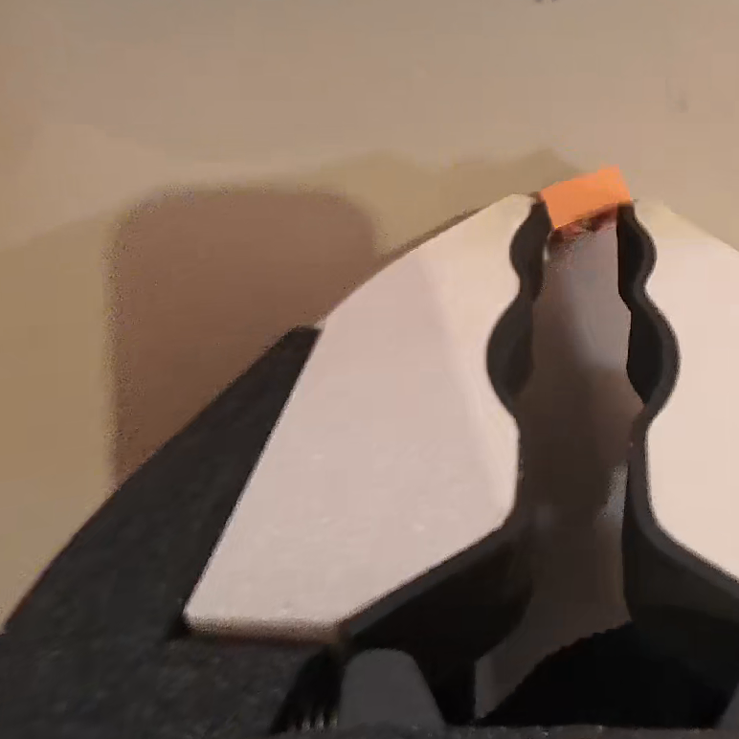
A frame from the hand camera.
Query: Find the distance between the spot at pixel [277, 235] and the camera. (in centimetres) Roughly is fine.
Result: 16 centimetres.
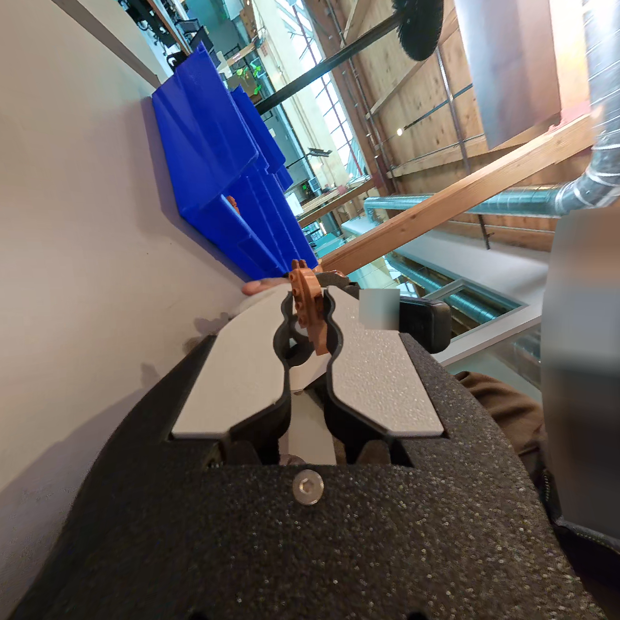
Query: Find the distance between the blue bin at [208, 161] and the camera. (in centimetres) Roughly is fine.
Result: 28 centimetres.
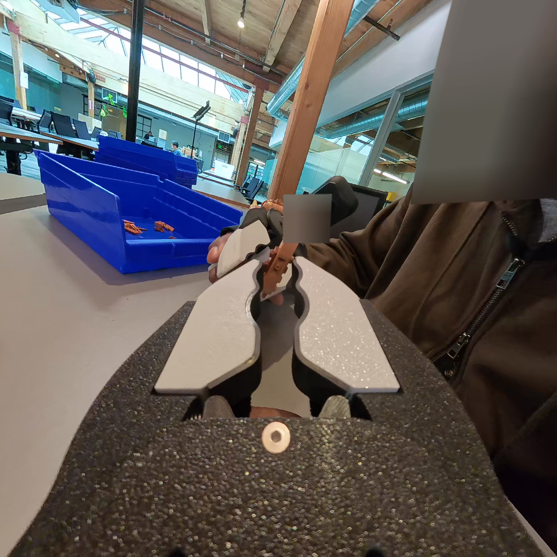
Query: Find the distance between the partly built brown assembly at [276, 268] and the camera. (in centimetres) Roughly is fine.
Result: 14 centimetres.
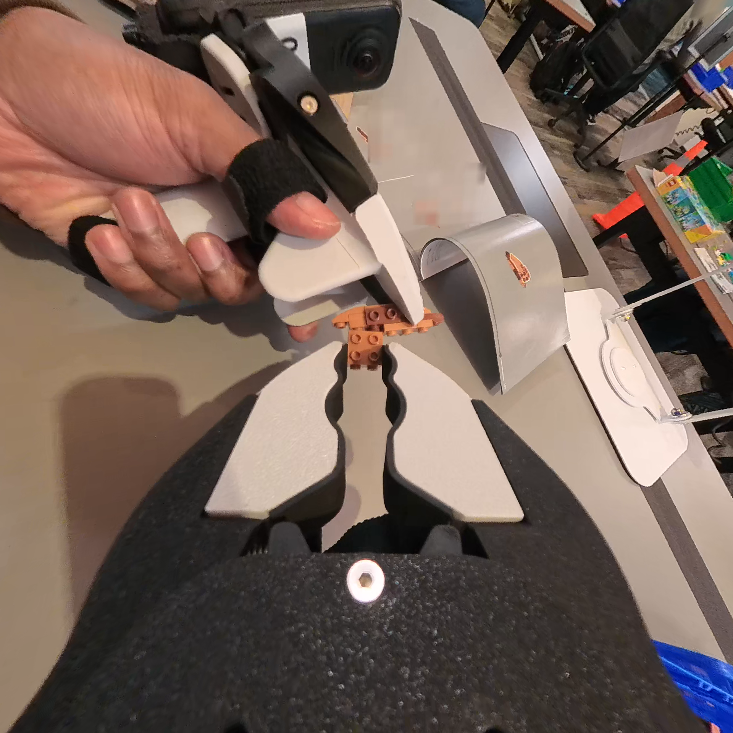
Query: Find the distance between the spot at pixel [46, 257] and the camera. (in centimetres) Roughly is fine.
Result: 16 centimetres.
